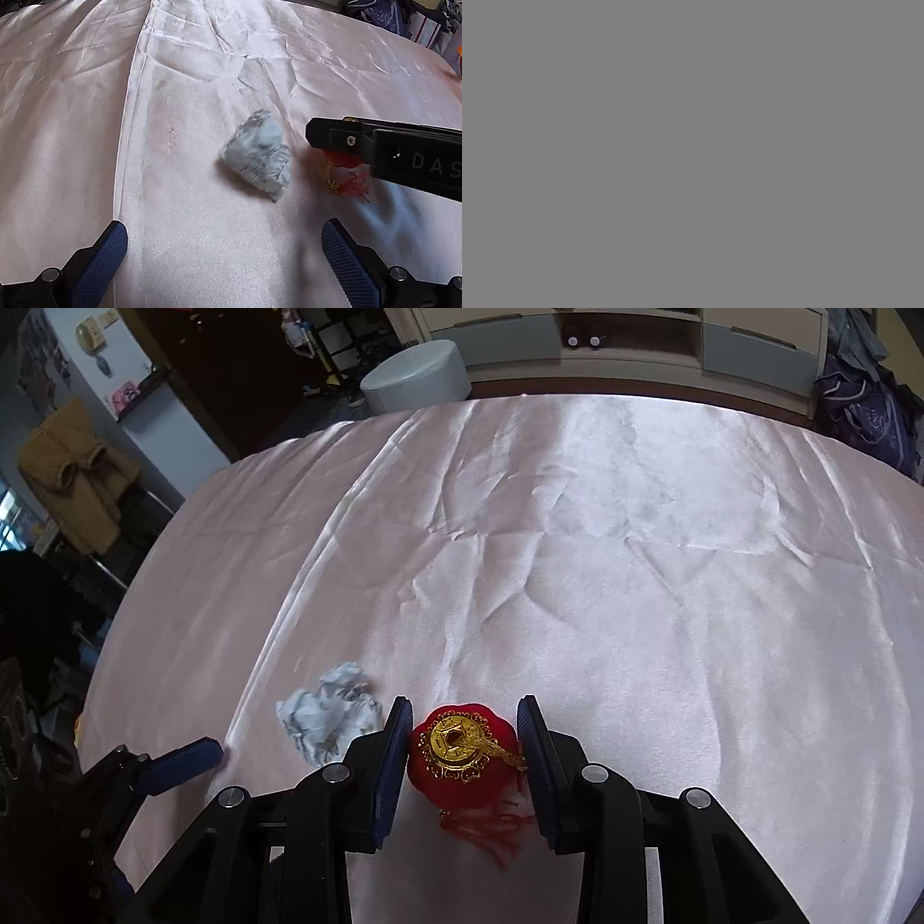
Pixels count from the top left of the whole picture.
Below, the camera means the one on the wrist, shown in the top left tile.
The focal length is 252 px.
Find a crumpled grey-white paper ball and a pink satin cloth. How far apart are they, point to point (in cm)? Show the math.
Crumpled grey-white paper ball: at (258, 156), depth ≈ 13.9 cm
Pink satin cloth: at (22, 135), depth ≈ 13.9 cm
Offset in the image plane ≈ 16.9 cm
Depth offset = 13.9 - 13.9 = 0.0 cm
Straight-line distance = √(offset in the image plane² + depth offset²) = √(16.9² + 0.0²) = 16.9 cm
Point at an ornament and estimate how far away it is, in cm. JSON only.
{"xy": [342, 160], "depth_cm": 14.4}
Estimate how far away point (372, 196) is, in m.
0.162
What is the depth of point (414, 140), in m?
0.068
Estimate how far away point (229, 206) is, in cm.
14.1
